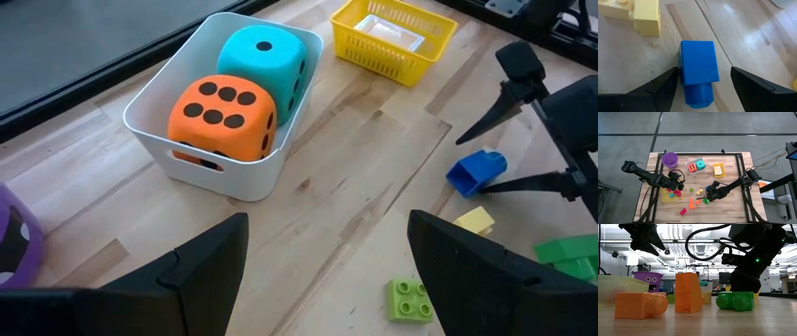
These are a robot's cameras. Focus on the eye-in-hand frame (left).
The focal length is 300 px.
how far is the yellow basket at pixel (x=392, y=38) in front of gripper along the direction its pointing
Measure in centimetres. Number only.
36.1

Q: how far are the fingertips from the orange die at pixel (x=222, y=118) in centimetres? Number only.
18.0

How far do the fingertips need to slide left or right to match up with the yellow basket at pixel (x=392, y=38) in centimetres? Number only. Count left as positive.
-11.5

How far must I translate sideways so my jaws align with the white tray at pixel (x=224, y=173) in centimetres? Number only. Count left as positive.
+7.8

Do you know how far the fingertips are from the teal die at pixel (x=263, y=61) in centimetres? Number only.
23.6

